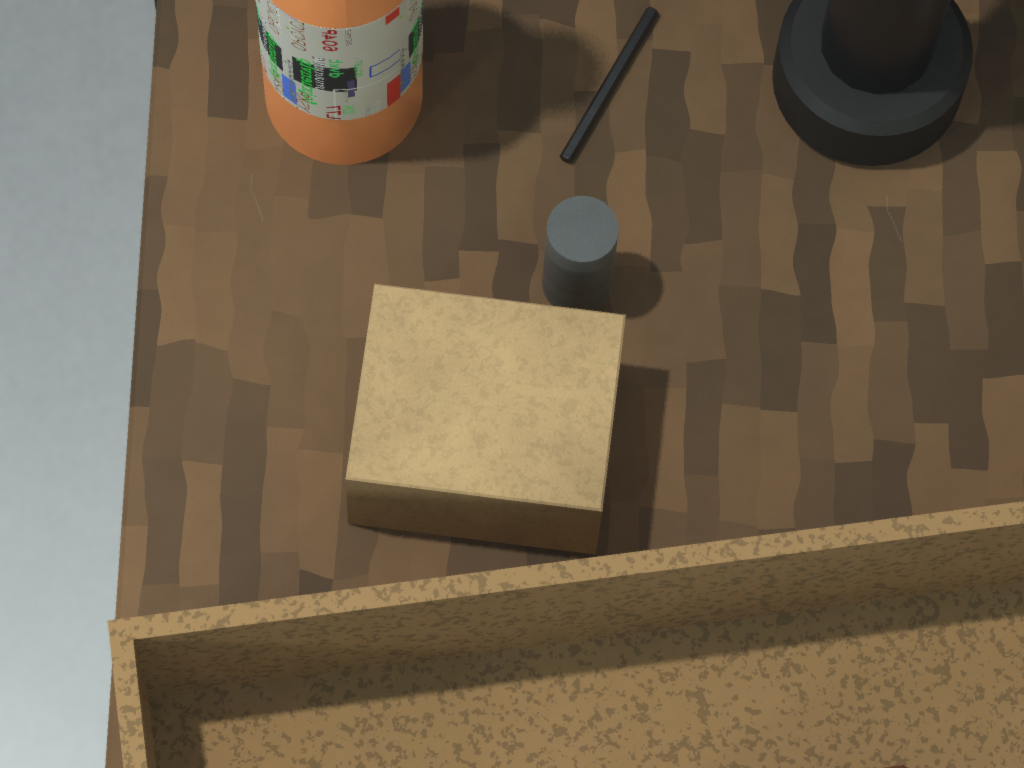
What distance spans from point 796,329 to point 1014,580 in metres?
0.125

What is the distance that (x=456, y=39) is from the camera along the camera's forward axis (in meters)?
1.350

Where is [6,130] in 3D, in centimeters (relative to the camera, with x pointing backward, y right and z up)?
(-227.2, -32.6, 16.3)

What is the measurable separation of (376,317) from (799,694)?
0.202 metres

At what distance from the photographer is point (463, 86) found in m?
1.343

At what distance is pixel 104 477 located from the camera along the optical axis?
2.191 m

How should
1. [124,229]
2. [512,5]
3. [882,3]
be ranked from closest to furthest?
[882,3] → [512,5] → [124,229]

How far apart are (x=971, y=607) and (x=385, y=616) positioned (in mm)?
220

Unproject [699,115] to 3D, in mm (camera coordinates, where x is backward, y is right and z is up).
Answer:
(-1341, 71, 102)

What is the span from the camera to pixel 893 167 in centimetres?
133.6

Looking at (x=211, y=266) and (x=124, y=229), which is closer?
(x=211, y=266)

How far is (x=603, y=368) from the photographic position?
4.101 ft

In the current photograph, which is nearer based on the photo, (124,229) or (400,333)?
(400,333)

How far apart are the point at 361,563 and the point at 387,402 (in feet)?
0.221

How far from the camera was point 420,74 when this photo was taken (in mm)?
1310

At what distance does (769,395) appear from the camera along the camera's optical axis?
1.302m

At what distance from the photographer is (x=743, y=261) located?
1.321m
